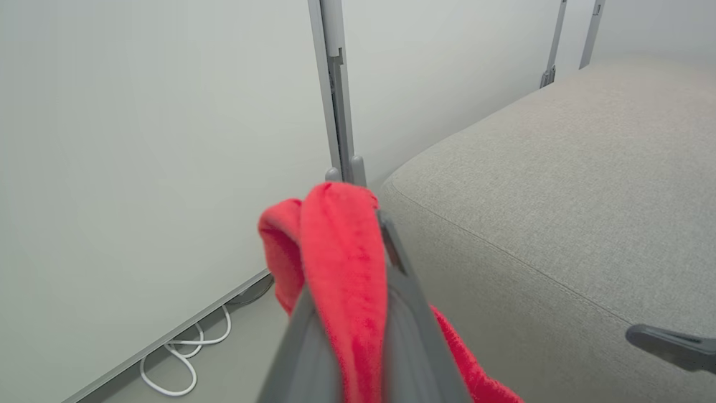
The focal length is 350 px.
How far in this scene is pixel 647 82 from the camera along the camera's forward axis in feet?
2.570

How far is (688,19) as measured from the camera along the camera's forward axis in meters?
0.930

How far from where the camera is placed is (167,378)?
27.59 inches

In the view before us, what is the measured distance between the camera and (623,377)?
0.344 meters

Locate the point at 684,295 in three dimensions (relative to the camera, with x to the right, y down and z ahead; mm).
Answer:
(337, 97, 338)

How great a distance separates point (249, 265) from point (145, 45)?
46.5cm

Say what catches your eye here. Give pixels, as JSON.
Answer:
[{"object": "looped white cable", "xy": [177, 366]}, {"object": "red fabric", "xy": [334, 250]}]

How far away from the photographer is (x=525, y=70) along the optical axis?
1236mm

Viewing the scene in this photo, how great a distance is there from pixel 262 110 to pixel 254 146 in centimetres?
7.0

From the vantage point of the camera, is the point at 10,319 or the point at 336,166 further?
the point at 336,166

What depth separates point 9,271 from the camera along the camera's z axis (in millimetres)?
488

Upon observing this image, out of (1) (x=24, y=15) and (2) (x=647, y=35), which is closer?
(1) (x=24, y=15)

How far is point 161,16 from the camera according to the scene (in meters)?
0.492

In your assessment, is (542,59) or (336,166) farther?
(542,59)

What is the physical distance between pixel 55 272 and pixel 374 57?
69.8 centimetres

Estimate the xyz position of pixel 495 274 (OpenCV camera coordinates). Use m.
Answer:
(0.177, 0.093, 0.443)

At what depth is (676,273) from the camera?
35.5 cm

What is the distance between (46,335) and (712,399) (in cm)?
86.4
